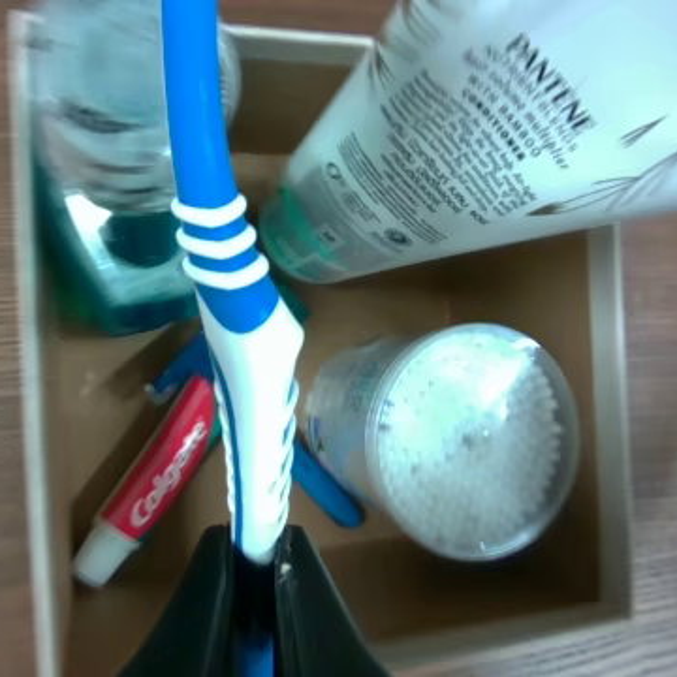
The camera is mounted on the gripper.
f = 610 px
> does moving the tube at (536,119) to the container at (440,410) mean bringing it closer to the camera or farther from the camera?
farther
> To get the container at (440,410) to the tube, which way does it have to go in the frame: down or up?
up
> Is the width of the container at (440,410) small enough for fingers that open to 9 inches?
yes
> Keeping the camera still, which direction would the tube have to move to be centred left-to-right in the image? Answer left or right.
left
